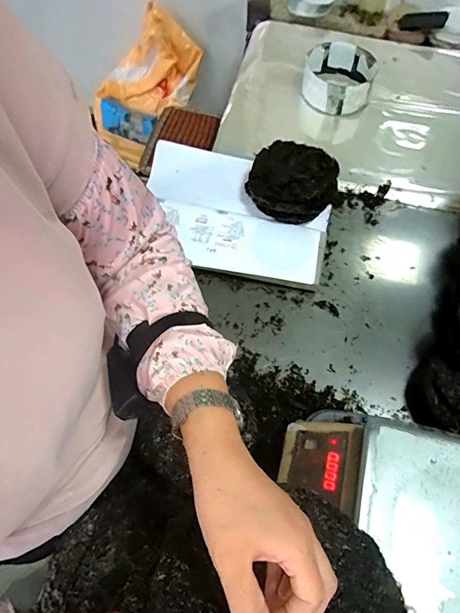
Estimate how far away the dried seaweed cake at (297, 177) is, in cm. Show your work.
Edge pixels: (244, 183), (337, 183)
Physical size ≈ 22.8 cm
Size in the image = 337 − 244 = 93 px
Focal length ≈ 390 px
Distance from the camera = focal length × physical size / size in the image = 390 × 22.8 / 93 = 95.6 cm
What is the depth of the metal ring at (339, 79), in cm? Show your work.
Edge pixels: (302, 73), (376, 73)
Physical size ≈ 22.1 cm
Size in the image = 376 − 302 = 74 px
Distance from the camera = focal length × physical size / size in the image = 390 × 22.1 / 74 = 116.5 cm
